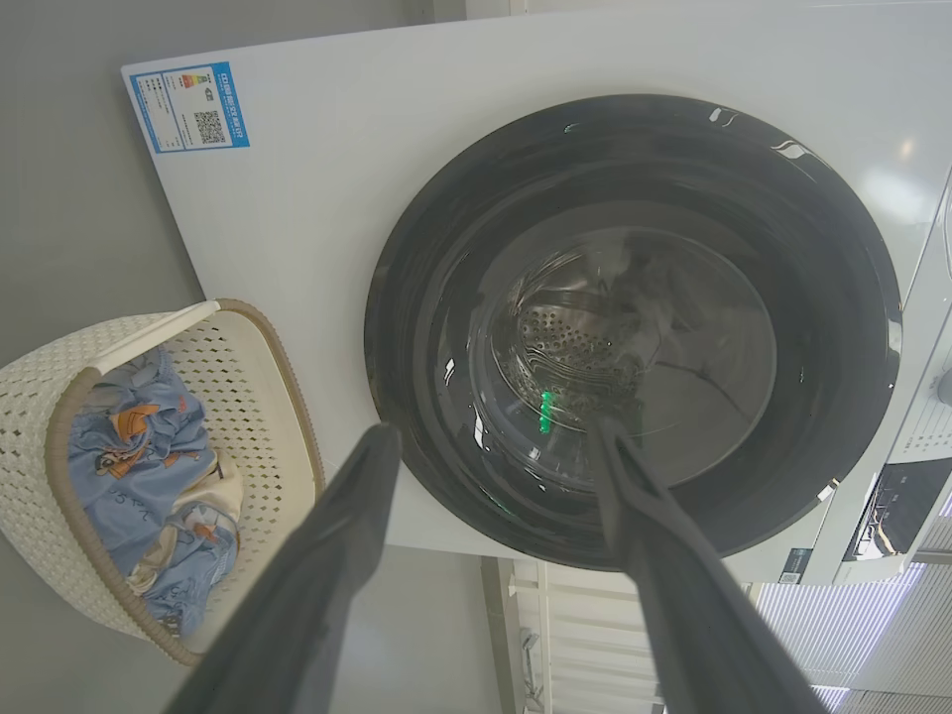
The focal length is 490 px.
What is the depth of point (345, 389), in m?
0.56
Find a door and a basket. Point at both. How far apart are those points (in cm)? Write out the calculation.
Door: at (427, 228), depth ≈ 40.9 cm
Basket: at (1, 417), depth ≈ 30.4 cm
Offset in the image plane ≈ 30.5 cm
Depth offset = 40.9 - 30.4 = 10.5 cm
Total distance = √(offset in the image plane² + depth offset²) = √(30.5² + 10.5²) = 32.3 cm
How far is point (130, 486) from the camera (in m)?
0.41
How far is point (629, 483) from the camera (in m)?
0.09
